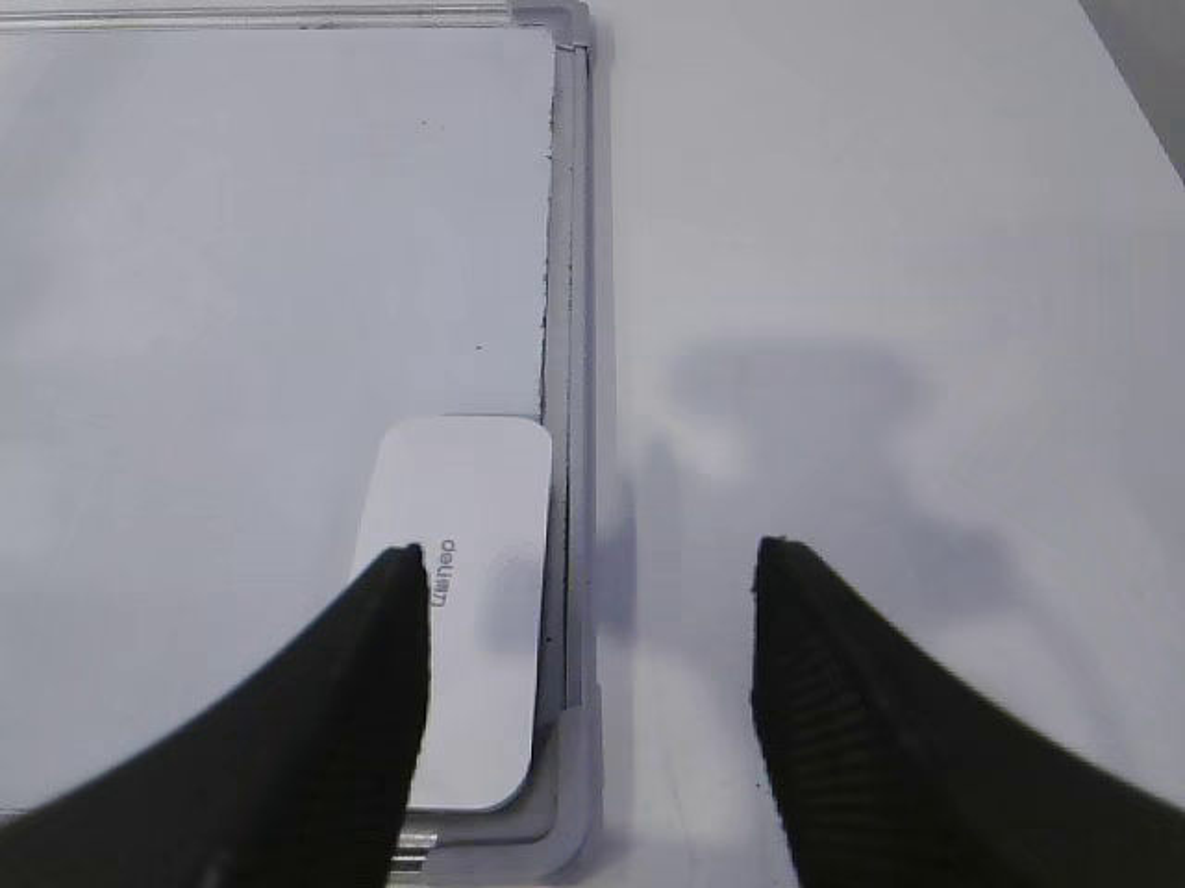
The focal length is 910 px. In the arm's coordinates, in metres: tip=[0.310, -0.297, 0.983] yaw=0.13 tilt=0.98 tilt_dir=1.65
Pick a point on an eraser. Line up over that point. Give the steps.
Eraser: pixel (463, 576)
Spot straight below the gripper: (541, 807)
Error right in the image ≈ -0.025 m
Error up in the image ≈ 0.064 m
Image right, in the arm's axes = (cos(yaw), sin(yaw)) = (cos(0.13), sin(0.13)) = (0.992, 0.130)
Image up, in the arm's axes = (-sin(yaw), cos(yaw)) = (-0.130, 0.992)
Move = error right × image right + error up × image up = -0.025 × (0.992, 0.130) + 0.064 × (-0.130, 0.992) = (-0.033, 0.060) m
Goal = tip + move = (0.310, -0.297) + (-0.033, 0.060) = (0.277, -0.237) m
Length of the move = √((-0.033)² + 0.060²) = 0.068 m
Lined up before the move (within 0.02 m)? 0.068 ≥ 0.02, so no
